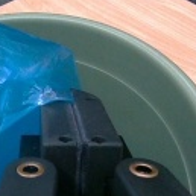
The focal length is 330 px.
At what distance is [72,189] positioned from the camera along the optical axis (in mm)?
80

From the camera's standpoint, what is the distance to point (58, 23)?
0.712ft

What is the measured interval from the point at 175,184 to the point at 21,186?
0.102ft

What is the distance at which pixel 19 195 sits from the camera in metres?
0.062

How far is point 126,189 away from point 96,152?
0.013 meters

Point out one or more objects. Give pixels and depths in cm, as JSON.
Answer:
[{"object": "bin", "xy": [169, 119], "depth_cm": 18.9}]

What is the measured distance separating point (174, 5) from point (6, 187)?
557mm

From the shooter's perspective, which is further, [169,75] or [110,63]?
[110,63]

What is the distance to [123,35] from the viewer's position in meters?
0.201

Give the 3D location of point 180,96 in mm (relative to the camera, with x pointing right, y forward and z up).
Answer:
(40, 177, 1)

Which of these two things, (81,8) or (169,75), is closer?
(169,75)

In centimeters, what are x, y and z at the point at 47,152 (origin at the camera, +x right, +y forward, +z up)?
(-1.2, 7.7, -1.3)

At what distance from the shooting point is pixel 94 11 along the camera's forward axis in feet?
1.879

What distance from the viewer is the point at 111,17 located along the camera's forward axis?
55.8 centimetres

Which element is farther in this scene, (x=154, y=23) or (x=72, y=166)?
(x=154, y=23)

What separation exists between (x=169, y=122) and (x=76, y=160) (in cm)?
11.7

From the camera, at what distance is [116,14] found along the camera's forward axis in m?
0.564

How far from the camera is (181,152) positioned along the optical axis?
7.15 inches
